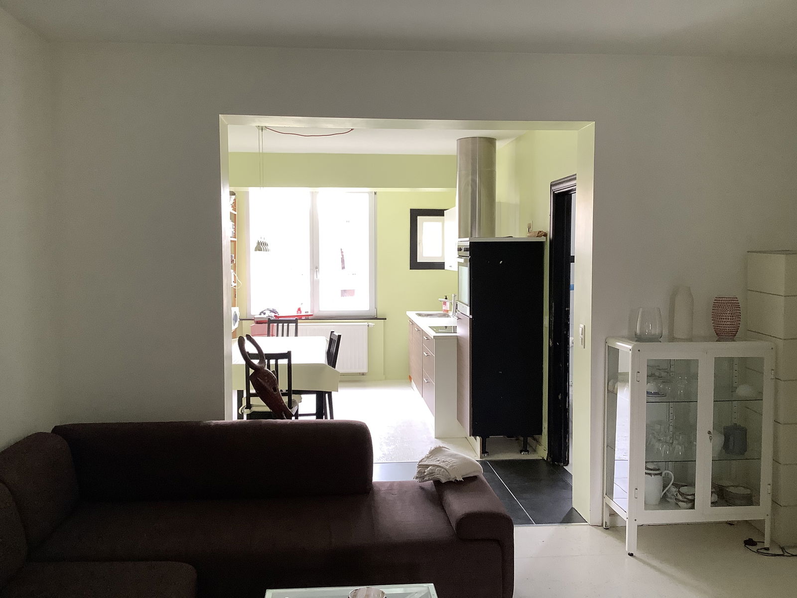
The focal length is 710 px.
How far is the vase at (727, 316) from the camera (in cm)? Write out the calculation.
Opposite edges: (726, 296), (726, 340)
Real size: about 24.8 cm
Size in the image = 340 - 296 = 44 px
Depth = focal length * real size / size in the image = 710 * 24.8 / 44 = 400.2 cm
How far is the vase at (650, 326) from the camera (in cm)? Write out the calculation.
Opposite edges: (648, 306), (648, 342)
Real size: about 19.6 cm
Size in the image = 342 - 306 = 36 px
Depth = focal length * real size / size in the image = 710 * 19.6 / 36 = 386.6 cm
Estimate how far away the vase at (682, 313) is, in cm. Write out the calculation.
Opposite edges: (684, 285), (682, 339)
Real size: about 30.4 cm
Size in the image = sqrt((684 - 682)^2 + (339 - 285)^2) = 54 px
Depth = focal length * real size / size in the image = 710 * 30.4 / 54 = 399.7 cm
